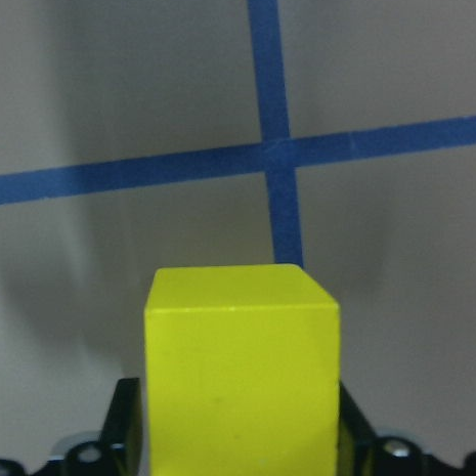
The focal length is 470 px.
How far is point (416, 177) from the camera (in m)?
0.17
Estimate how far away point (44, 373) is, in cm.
17.2
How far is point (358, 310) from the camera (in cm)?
17.2
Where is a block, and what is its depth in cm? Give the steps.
Location: (242, 338)
Edge pixels: (146, 370), (338, 370)
Size in the image = 338 - 146 = 192 px
True size ≈ 4.9 cm
Distance from the camera = focal length × true size / size in the image = 470 × 4.9 / 192 = 12.0 cm
